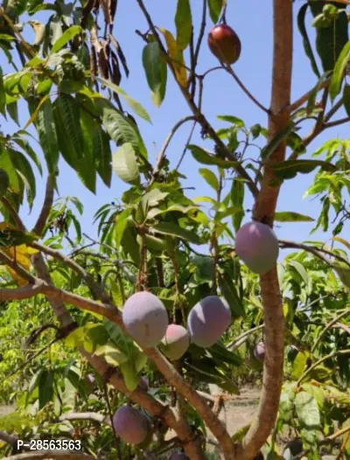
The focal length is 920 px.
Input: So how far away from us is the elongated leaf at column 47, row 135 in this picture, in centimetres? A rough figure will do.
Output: 167
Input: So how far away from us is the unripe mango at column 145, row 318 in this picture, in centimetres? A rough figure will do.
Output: 165
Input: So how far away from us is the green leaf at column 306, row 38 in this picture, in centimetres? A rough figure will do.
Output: 161
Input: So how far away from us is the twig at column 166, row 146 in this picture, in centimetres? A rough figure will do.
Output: 168
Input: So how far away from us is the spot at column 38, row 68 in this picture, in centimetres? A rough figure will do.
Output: 172
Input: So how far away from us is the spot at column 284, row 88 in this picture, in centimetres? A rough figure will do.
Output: 162
